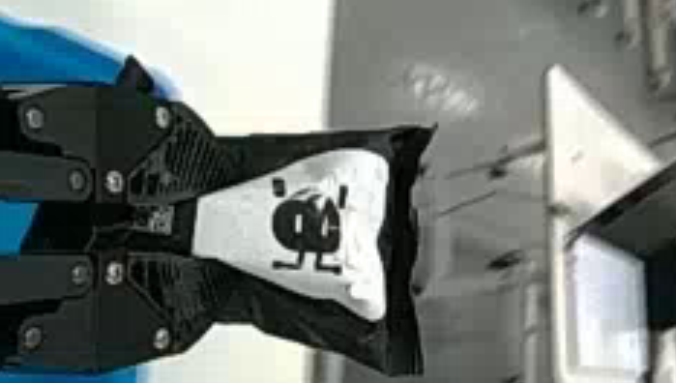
Is it the case that the surface at (590, 311) lies farther from the camera than the surface at (433, 91)?
A) No
B) Yes

A

How far away does the surface at (332, 120) sit from the point where this was shot?
A) 0.89 m
B) 1.74 m

B

Is the separation between the surface at (517, 50) and the camera under 6 m?
A) No
B) Yes

B

Need the farther of the surface at (265, 361) and the surface at (631, 259) from the camera.
A) the surface at (265, 361)
B) the surface at (631, 259)

B

How far away from the viewer does the surface at (665, 288) sit?
A) 0.69 m
B) 1.24 m
C) 0.38 m

B

How far are the surface at (590, 311) and the surface at (517, 50) from each other?
A) 1.84 m
B) 0.98 m

A

How far off is the surface at (332, 120) from the surface at (433, 91)?
A) 0.54 m
B) 0.75 m

A

